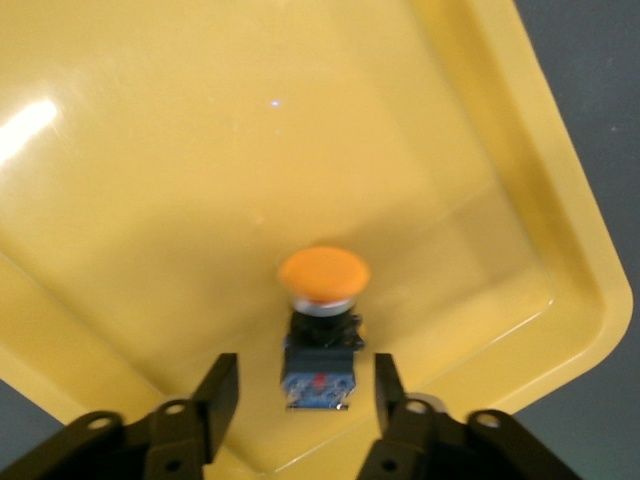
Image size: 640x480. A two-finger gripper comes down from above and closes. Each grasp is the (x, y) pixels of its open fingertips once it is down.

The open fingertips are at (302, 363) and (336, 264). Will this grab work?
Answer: No

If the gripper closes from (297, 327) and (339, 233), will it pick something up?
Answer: No

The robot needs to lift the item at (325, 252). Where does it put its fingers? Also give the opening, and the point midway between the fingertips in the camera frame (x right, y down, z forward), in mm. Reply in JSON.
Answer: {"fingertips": [[259, 316], [375, 316]], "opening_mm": 58, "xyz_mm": [-2, 37, 191]}

